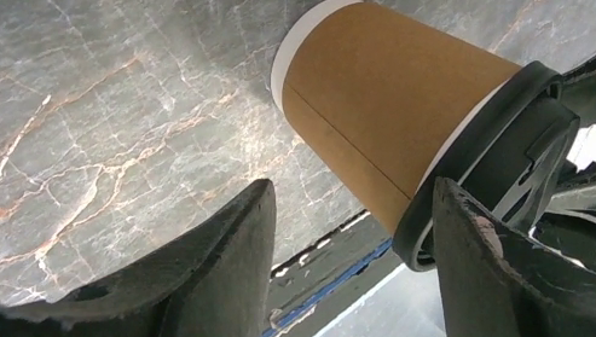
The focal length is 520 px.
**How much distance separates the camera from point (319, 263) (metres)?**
0.363

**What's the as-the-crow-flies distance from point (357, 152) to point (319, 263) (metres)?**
0.198

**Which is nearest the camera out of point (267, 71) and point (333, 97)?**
point (333, 97)

